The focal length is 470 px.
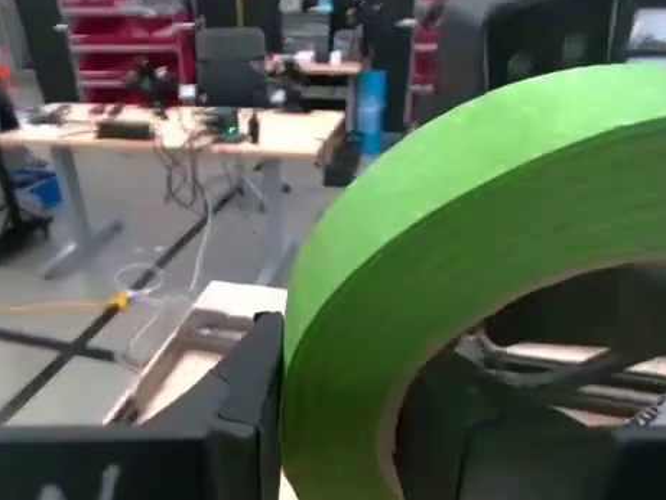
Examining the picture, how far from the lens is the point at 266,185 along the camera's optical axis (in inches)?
106.41

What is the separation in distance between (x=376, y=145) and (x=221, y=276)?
2402 millimetres

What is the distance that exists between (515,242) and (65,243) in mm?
3250

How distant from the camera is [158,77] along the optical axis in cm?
249.9

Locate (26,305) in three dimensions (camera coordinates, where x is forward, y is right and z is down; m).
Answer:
(2.227, -1.555, 0.282)

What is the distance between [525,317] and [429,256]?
0.10m

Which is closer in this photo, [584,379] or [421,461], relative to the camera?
[421,461]

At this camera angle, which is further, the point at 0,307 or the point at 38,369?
the point at 0,307

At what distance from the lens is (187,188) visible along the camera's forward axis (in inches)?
137.87

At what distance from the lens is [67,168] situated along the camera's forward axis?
8.276ft

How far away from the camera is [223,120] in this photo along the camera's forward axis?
208.2cm

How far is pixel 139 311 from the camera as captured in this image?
220.9 cm

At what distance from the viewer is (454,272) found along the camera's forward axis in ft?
0.22

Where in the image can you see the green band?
(504,221)

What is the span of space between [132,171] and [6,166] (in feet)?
4.72

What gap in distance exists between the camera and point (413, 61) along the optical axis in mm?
4249

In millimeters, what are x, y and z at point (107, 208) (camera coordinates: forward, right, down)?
(3307, -1662, -304)

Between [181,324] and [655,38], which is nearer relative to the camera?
[181,324]
